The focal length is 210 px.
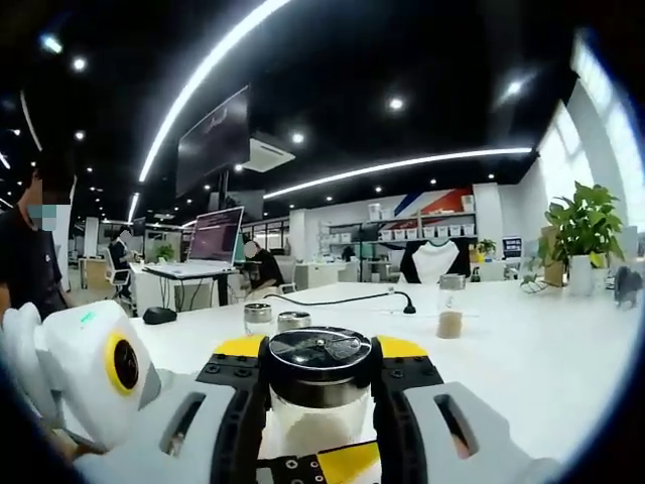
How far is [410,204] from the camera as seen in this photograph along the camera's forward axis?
5266 millimetres

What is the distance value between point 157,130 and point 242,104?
297.8 cm

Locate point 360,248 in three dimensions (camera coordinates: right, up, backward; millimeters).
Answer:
(754, -120, -3979)

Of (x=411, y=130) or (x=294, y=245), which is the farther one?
(x=294, y=245)

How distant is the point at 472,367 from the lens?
0.209 m

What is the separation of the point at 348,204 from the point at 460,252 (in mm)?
5079

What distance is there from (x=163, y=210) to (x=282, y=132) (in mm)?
4765

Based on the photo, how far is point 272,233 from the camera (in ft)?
19.365

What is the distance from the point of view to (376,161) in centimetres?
421.5

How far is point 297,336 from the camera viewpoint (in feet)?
0.355

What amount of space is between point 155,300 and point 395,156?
4.561 metres

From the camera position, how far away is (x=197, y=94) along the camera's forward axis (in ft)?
6.076

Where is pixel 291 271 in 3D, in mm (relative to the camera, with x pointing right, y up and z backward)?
(-375, -388, -2760)

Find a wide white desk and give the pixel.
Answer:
(564,363)

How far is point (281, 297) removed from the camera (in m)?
0.791

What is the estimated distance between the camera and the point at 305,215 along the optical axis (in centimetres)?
615.2

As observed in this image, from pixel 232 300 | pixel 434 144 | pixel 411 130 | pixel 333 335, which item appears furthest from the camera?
pixel 434 144

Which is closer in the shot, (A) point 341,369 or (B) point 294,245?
(A) point 341,369
